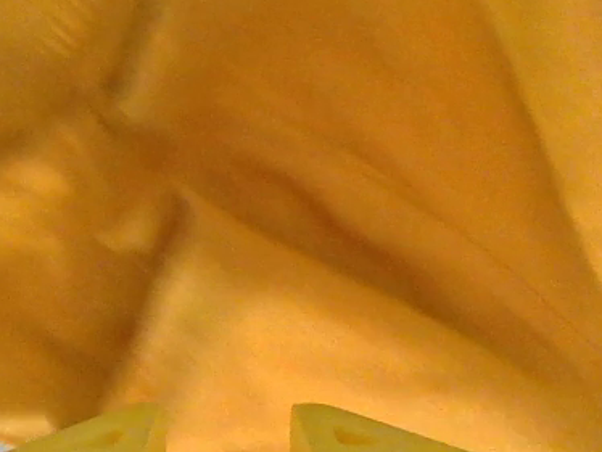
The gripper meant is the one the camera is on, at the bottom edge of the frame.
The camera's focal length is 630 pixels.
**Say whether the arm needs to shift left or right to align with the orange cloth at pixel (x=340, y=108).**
right

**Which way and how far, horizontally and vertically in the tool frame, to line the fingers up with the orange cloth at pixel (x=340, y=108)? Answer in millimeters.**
right 26 millimeters, up 27 millimeters

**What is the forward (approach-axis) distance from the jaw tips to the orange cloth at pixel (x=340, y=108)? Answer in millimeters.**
72 millimeters

